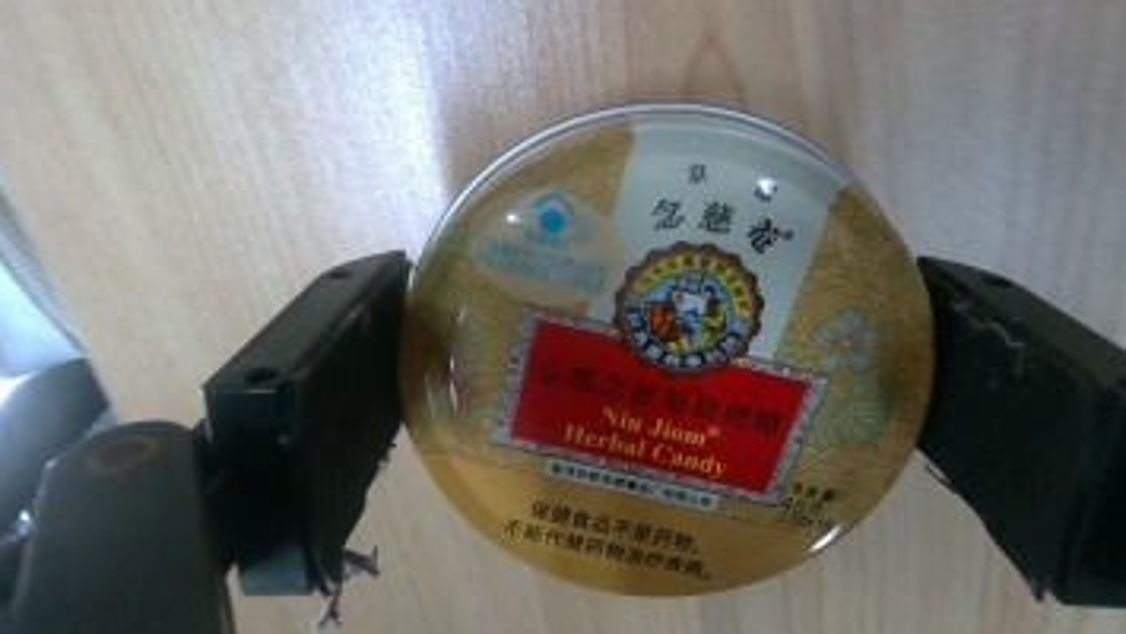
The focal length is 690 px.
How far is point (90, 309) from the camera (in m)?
0.133
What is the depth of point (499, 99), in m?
0.111
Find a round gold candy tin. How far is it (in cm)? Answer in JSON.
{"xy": [670, 353], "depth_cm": 8.0}
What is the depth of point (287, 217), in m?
0.122
